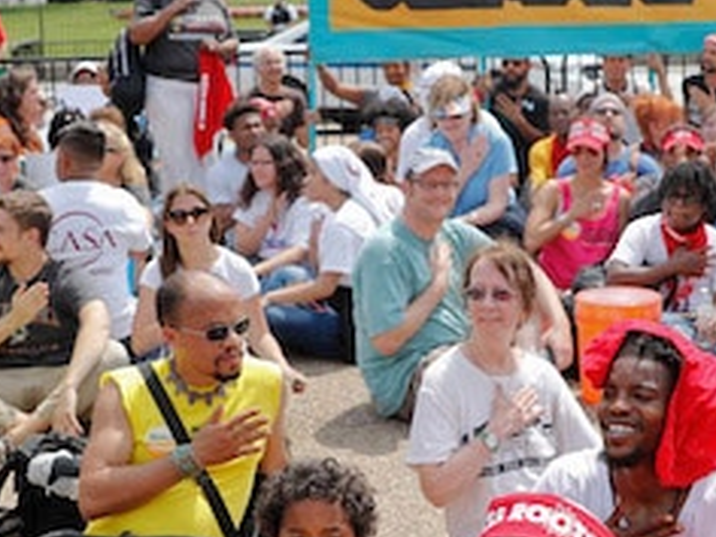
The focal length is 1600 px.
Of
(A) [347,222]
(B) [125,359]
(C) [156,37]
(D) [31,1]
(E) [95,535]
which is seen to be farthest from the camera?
(D) [31,1]

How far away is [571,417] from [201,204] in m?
2.24

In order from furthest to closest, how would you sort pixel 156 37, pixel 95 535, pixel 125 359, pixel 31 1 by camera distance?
pixel 31 1
pixel 156 37
pixel 125 359
pixel 95 535

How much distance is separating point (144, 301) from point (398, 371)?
1328 mm

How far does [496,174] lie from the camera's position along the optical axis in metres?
9.90

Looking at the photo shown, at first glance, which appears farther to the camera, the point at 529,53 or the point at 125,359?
the point at 529,53

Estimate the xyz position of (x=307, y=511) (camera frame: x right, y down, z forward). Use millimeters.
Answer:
(-125, 613, 4038)

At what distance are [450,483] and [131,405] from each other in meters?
1.09

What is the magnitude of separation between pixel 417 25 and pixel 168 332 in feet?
24.0

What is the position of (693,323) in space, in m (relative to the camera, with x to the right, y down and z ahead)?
(1.70, 0.28, 8.01)

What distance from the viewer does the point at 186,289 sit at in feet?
17.0

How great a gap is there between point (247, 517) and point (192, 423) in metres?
0.38

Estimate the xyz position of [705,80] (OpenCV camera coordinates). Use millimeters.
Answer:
(2660, -1441, 12105)

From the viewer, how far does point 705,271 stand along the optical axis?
8122 mm

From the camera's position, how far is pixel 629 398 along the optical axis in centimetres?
436

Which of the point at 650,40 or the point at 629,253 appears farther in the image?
the point at 650,40

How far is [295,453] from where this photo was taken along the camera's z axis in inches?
302

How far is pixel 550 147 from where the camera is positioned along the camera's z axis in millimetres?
10720

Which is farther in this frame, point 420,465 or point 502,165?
point 502,165

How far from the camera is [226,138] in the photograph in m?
10.5

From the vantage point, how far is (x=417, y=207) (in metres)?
7.50

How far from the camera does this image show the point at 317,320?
9.15 m

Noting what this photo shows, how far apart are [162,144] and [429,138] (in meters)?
2.23
